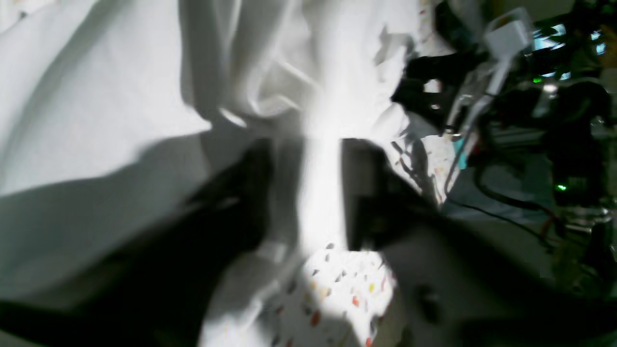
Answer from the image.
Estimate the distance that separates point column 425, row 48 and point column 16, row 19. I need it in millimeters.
446 millimeters
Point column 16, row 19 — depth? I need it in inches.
4.1 inches
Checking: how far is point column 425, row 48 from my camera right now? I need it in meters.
0.408 meters
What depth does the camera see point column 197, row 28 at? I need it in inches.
6.0 inches
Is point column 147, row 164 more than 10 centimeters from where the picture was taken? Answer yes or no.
Yes
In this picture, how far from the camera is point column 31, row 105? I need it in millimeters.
109 millimeters
